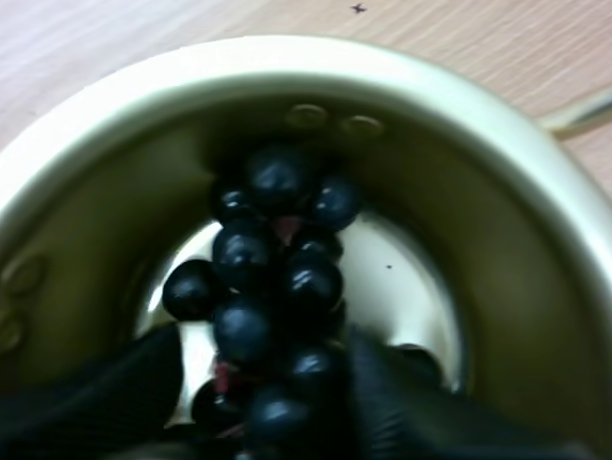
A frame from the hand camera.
Looking at the grapes at (279, 270) and the point at (130, 28), what sits nearer the lens is the grapes at (279, 270).
In the comparison between the point at (94, 222) and the point at (202, 216), the closer to the camera is the point at (94, 222).
The camera's distance to the point at (554, 276) comes out to 9 cm.
